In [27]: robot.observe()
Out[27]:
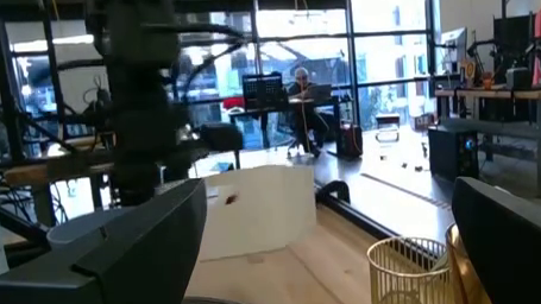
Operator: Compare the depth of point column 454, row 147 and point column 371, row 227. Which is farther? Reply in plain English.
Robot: Point column 454, row 147 sits farther back.
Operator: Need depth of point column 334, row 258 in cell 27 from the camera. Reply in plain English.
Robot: 558 mm, roughly.
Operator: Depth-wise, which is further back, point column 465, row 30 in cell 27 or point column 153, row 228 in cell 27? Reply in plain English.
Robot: I think point column 465, row 30 in cell 27.
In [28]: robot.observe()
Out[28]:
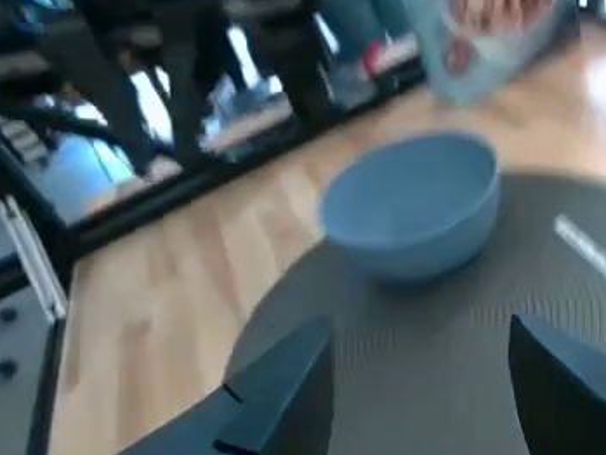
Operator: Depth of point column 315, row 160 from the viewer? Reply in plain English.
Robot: Depth: 707 mm.
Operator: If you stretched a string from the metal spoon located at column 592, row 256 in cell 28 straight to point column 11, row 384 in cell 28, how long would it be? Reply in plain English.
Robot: Around 2161 mm.
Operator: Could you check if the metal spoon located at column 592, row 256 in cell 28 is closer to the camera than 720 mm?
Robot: Yes.
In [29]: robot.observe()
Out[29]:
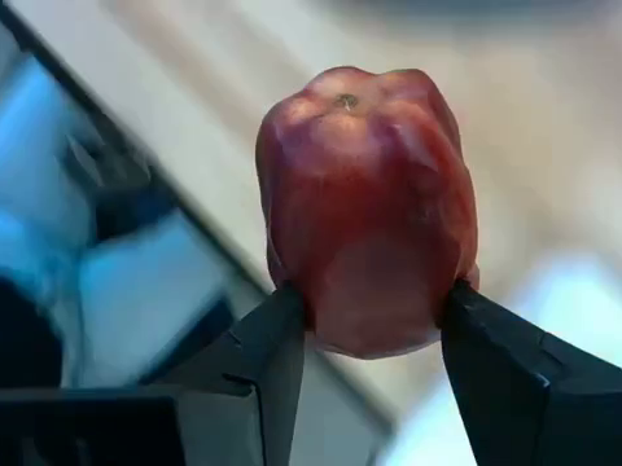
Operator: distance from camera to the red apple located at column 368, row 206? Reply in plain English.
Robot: Approximately 89 mm.
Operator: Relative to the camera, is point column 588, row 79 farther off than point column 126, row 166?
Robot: No.
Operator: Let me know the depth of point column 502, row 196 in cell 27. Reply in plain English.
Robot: Roughly 90 mm.
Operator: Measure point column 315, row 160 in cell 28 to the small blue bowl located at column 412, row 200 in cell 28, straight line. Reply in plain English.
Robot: Close to 226 mm.
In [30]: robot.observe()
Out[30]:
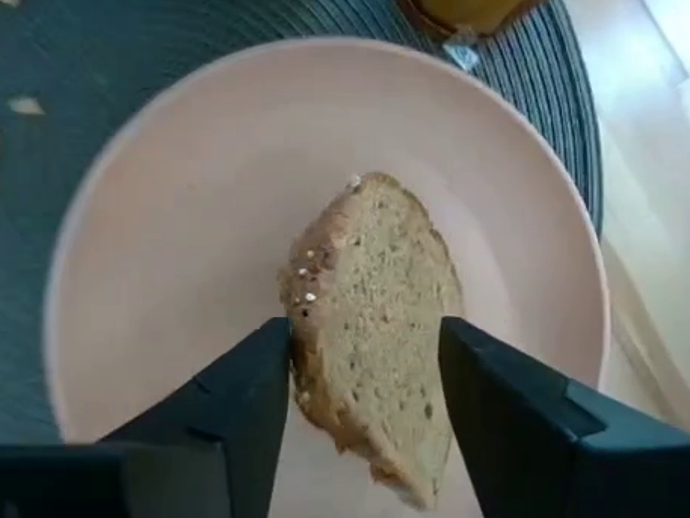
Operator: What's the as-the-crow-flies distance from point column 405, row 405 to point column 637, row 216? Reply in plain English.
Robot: It comes to 168 mm.
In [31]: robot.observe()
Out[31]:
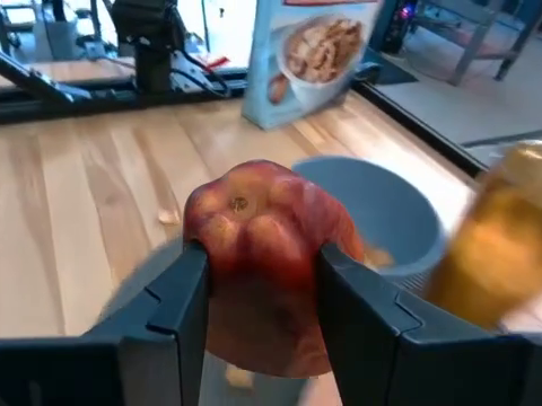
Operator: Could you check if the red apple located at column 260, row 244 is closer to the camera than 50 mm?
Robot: No.
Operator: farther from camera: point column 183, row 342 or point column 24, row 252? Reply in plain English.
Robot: Looks like point column 24, row 252.
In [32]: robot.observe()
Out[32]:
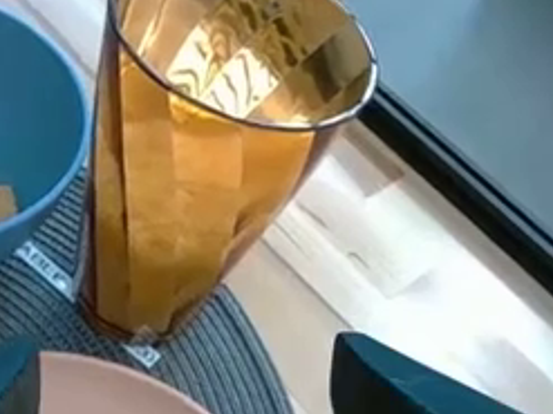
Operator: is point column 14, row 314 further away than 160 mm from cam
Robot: Yes.
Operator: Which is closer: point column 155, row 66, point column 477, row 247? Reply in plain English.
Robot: It's point column 155, row 66.
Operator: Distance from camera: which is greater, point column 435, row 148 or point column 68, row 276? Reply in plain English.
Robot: That would be point column 435, row 148.
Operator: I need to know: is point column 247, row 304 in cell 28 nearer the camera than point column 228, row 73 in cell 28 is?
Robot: No.
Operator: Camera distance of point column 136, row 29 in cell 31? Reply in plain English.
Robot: 464 mm, roughly.
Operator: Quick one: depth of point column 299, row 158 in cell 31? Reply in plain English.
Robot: Estimated at 509 mm.
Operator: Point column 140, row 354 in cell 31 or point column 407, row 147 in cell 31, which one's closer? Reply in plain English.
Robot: Closer: point column 140, row 354 in cell 31
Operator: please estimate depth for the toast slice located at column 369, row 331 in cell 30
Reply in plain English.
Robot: It's roughly 118 mm from the lens.
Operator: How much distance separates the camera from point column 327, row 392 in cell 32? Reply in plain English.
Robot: Somewhere near 356 mm.
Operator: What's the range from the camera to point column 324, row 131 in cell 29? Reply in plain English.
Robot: Roughly 91 mm.
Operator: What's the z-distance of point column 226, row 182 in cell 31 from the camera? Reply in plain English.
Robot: 113 mm.
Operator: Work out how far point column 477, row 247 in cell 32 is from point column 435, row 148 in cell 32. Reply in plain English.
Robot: Best guess: 69 mm.
